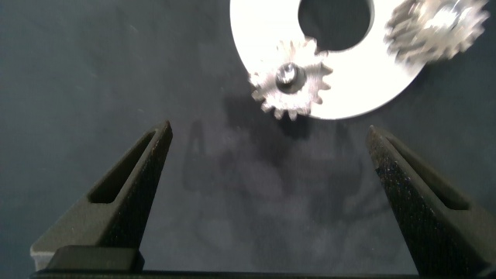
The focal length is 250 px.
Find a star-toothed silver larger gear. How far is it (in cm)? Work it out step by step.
Location: (287, 81)
Endpoints: (270, 55), (315, 102)
Size in the image = √((315 - 270)² + (102 - 55)²) = 65 px
Actual size ≈ 3.4 cm
Depth = focal length × actual size / size in the image = 250 × 3.4 / 65 = 13.1 cm
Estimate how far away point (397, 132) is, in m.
0.183
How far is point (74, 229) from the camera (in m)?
0.067
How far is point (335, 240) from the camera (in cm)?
19.8
